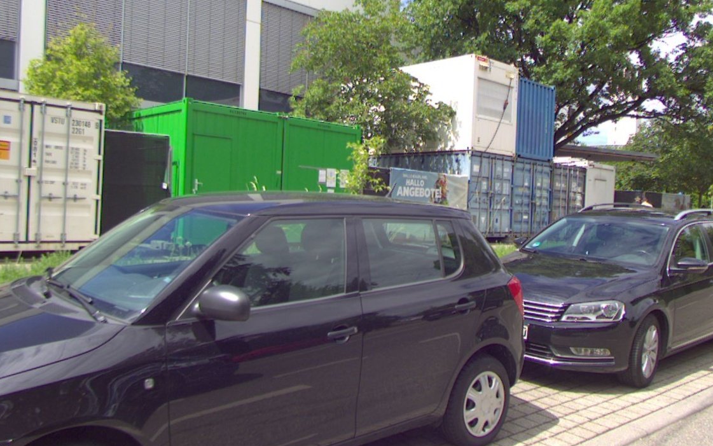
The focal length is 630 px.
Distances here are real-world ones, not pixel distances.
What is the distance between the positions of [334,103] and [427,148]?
4369mm

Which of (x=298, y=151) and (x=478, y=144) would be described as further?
(x=478, y=144)

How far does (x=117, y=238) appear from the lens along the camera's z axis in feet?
12.1

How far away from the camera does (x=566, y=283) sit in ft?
17.5

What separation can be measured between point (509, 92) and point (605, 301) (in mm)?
16096

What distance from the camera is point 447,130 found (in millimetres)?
19807

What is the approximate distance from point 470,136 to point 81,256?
54.2 feet

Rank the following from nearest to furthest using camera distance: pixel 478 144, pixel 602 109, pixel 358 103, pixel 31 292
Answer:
pixel 31 292 → pixel 358 103 → pixel 478 144 → pixel 602 109

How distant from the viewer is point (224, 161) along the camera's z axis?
43.1ft

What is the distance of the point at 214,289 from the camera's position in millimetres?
4271

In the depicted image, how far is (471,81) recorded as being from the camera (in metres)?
19.1

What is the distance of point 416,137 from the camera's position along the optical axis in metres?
17.7

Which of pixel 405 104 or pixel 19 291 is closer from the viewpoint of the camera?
pixel 19 291

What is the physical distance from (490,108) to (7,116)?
13761mm

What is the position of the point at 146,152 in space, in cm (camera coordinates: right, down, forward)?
(-413, -133, 1229)

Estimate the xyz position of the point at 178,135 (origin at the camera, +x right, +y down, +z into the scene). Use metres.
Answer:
(-3.62, -1.70, 12.71)

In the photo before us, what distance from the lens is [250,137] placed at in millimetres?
13568

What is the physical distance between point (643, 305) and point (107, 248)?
4183mm

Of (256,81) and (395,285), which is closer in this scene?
(395,285)

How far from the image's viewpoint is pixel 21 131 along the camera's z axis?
10.5m

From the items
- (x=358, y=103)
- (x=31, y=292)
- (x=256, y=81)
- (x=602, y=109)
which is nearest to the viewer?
(x=31, y=292)

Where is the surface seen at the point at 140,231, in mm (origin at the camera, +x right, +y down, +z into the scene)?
(-1306, 47, 3794)

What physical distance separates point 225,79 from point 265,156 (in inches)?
430
